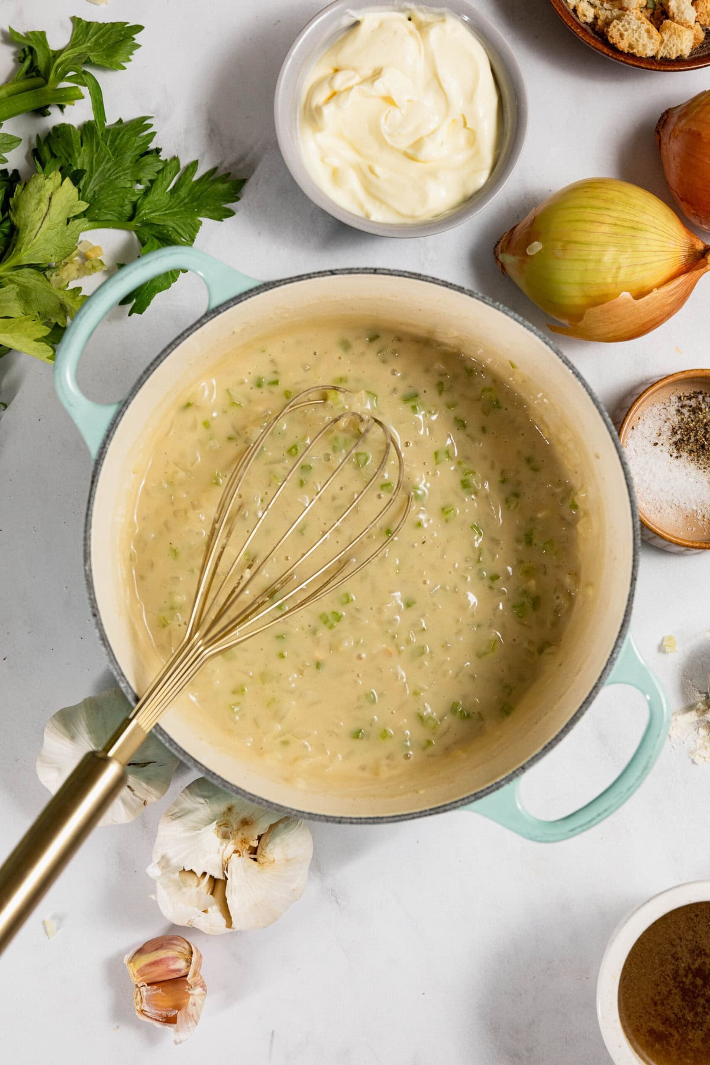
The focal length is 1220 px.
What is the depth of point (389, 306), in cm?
55.6
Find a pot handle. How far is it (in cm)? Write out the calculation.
Position in the image: (106, 303)
Opposite edges: (61, 399), (199, 251)
Span in pixels = √((199 − 61)² + (399 − 251)²) = 202 px
Real span ≈ 8.4 cm
Distance from the camera = focal length × real span ÷ span in pixels = 1220 × 8.4 ÷ 202 = 50.7 cm
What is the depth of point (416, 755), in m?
0.575
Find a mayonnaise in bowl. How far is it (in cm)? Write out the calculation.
Position in the image: (400, 116)
Opposite edges: (370, 218), (432, 10)
Span in pixels = √((432 − 370)² + (218 − 10)²) = 217 px
Real span ≈ 10.2 cm
Distance from the camera = focal length × real span ÷ span in pixels = 1220 × 10.2 ÷ 217 = 57.3 cm
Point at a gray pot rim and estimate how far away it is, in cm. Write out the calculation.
Position in the image: (106, 638)
Opposite edges: (250, 289), (467, 804)
Span in pixels = √((467 − 250)² + (804 − 289)²) = 559 px
Real span ≈ 24.0 cm
Distance from the camera = focal length × real span ÷ span in pixels = 1220 × 24.0 ÷ 559 = 52.4 cm
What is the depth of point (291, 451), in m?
0.564
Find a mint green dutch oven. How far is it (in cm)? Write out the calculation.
Position in the image: (571, 422)
Opposite edges: (119, 273), (643, 775)
Span in pixels = √((643 − 119)² + (775 − 273)²) = 726 px
Real span ≈ 32.6 cm
Distance from the camera = focal length × real span ÷ span in pixels = 1220 × 32.6 ÷ 726 = 54.8 cm
